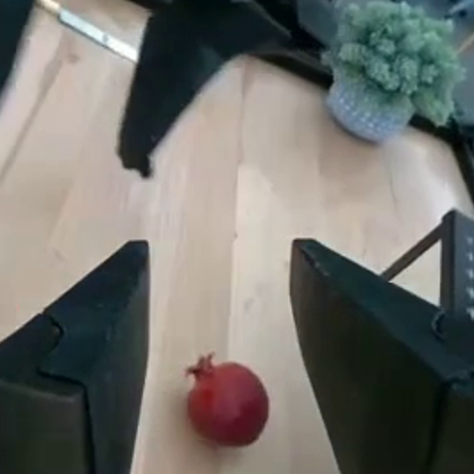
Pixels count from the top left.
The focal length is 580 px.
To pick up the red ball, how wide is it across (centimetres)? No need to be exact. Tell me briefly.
Roughly 5cm.
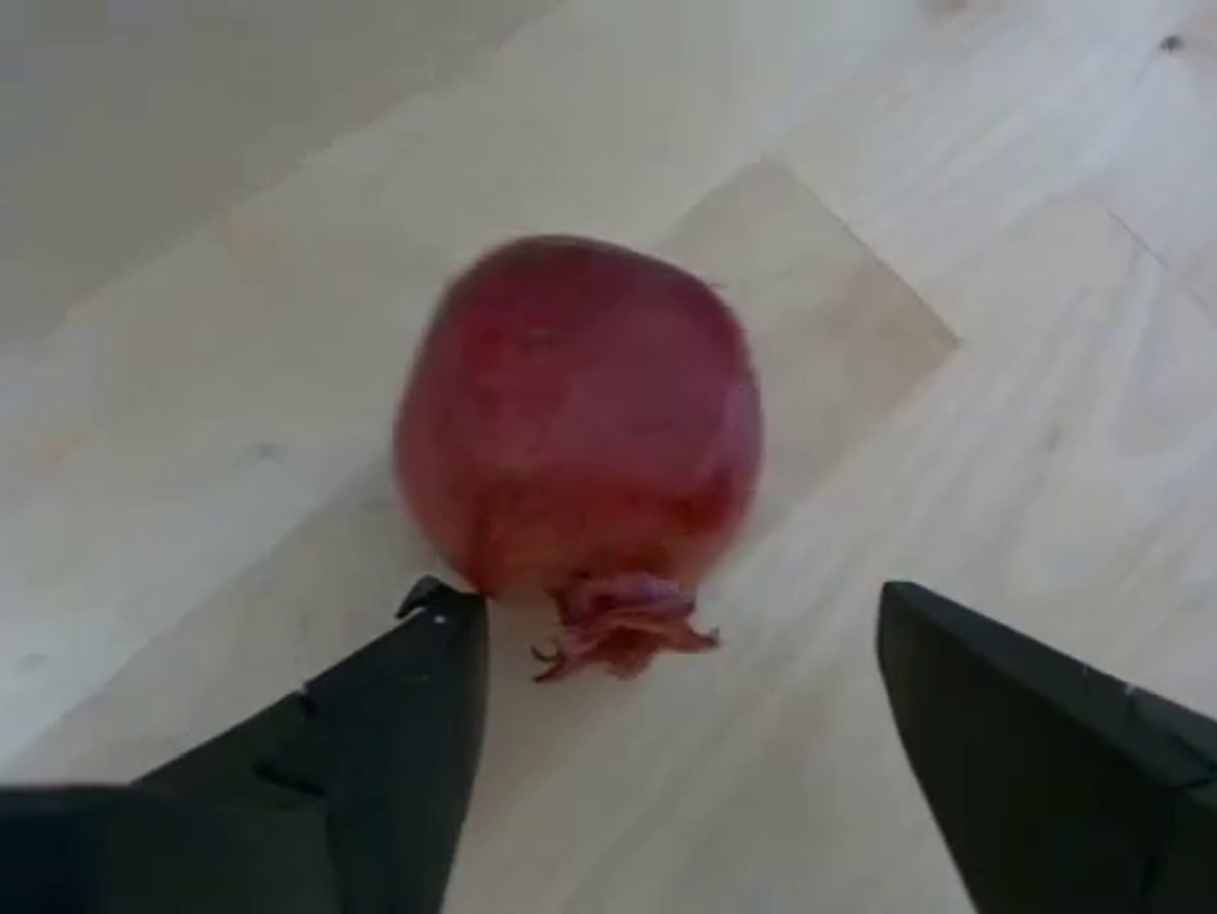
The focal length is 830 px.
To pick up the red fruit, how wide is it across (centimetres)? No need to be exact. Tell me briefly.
Roughly 4cm.
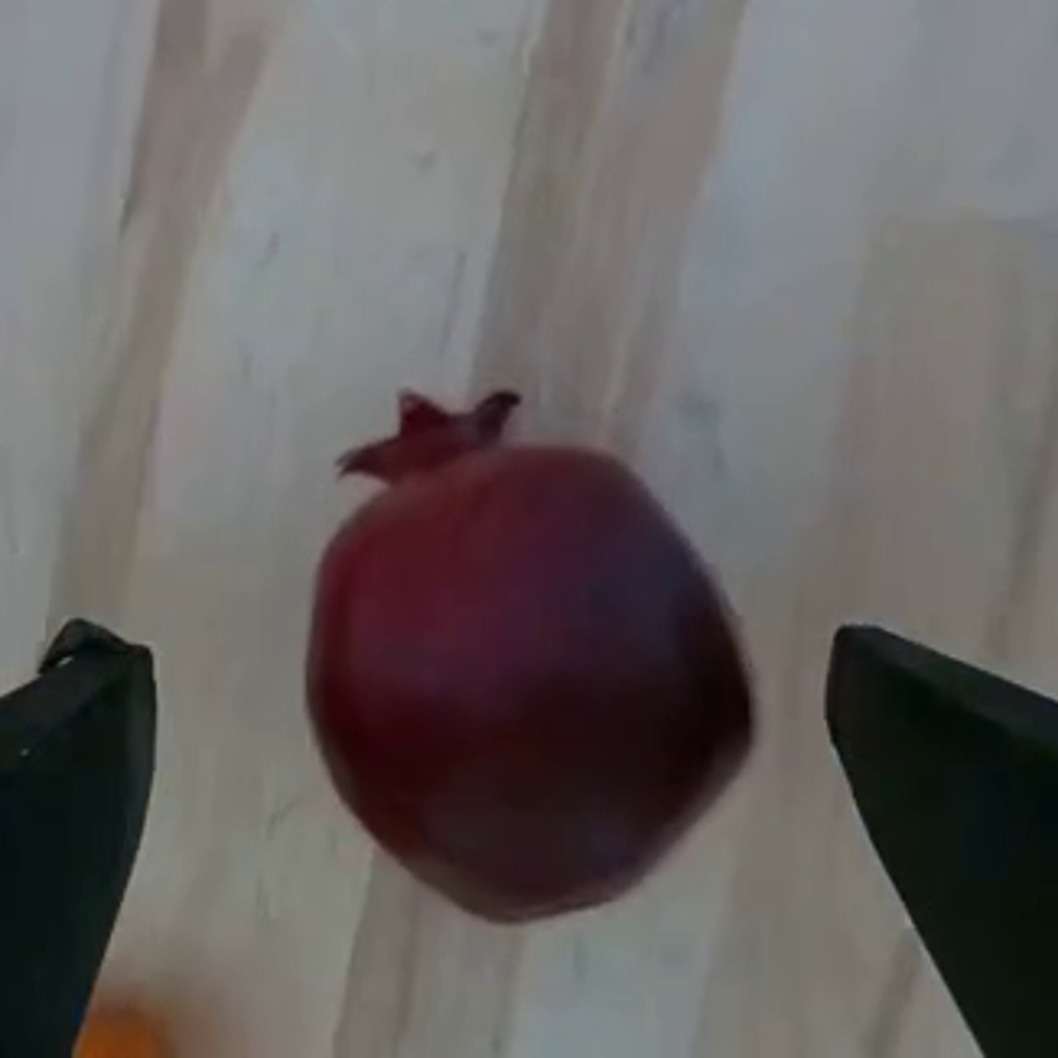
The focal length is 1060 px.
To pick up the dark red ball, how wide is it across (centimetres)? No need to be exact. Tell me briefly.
Roughly 4cm.
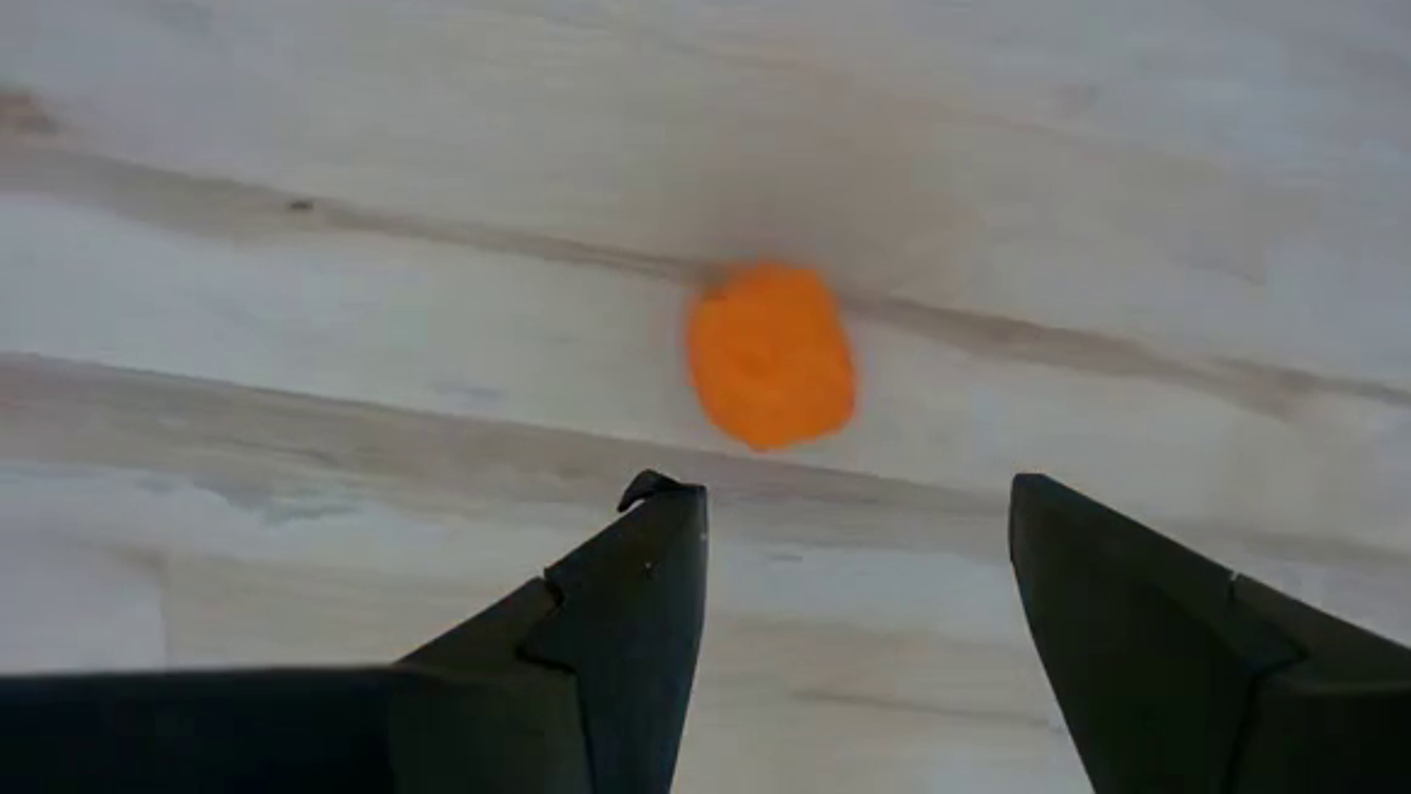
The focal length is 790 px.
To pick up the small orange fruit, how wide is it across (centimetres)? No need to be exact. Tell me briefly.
Roughly 4cm.
